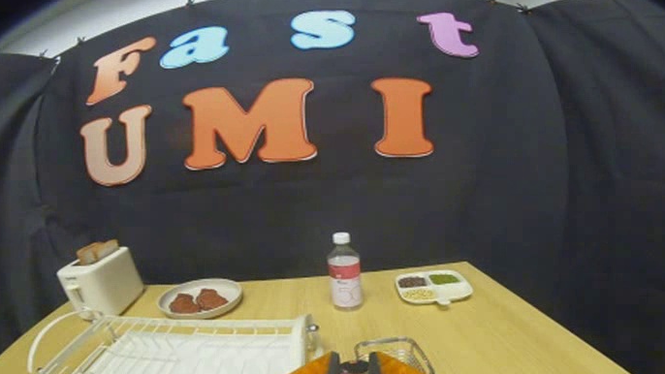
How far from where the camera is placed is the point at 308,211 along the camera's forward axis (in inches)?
30.66

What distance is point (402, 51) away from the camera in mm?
758

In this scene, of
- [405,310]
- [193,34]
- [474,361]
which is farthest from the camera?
[193,34]

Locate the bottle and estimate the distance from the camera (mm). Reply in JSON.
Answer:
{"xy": [344, 272], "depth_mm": 565}

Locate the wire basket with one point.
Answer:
[398, 354]

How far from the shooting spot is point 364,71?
2.490 ft

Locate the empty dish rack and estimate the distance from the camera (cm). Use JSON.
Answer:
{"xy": [172, 359], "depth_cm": 39.6}

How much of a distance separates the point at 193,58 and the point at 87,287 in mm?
693

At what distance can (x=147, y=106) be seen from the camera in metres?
0.753

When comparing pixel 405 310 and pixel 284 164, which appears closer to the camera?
pixel 405 310

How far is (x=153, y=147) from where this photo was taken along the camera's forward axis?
76.3 centimetres

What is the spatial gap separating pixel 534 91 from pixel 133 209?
1200 mm

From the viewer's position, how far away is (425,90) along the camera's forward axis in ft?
2.510

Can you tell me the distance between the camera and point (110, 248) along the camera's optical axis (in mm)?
617

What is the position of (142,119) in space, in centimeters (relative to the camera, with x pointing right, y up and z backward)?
(-51.7, 24.1, -75.5)

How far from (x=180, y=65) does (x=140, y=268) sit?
67.2cm

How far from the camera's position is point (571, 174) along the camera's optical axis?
74.5cm

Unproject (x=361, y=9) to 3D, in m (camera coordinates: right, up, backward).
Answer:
(0.070, 0.576, -0.748)

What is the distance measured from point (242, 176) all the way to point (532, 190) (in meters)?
0.781
